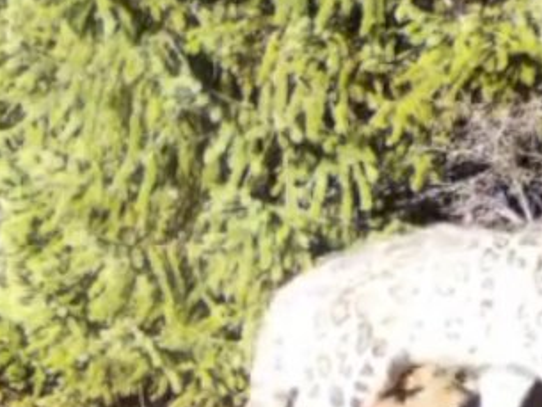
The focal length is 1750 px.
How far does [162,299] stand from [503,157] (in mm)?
1844

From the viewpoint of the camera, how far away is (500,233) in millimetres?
6897

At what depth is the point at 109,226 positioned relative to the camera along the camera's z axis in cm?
851

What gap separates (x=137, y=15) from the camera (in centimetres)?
800

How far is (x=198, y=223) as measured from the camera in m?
8.26

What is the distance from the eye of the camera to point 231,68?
7886 mm

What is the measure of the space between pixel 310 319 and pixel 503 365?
0.78 m

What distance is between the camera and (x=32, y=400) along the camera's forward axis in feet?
29.6

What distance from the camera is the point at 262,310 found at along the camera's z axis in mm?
8099

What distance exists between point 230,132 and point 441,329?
163cm

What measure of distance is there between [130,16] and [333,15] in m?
0.94

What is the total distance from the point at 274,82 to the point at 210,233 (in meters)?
0.86

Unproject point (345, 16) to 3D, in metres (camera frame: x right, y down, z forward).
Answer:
(0.33, -0.82, 7.72)

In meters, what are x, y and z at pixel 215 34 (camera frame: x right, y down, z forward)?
(-0.24, -0.75, 7.78)

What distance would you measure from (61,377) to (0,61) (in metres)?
1.68

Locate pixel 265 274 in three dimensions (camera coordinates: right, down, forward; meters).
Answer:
(-0.03, 0.33, 8.07)

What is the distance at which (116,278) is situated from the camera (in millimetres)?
8473

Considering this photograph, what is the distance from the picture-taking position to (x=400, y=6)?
754cm
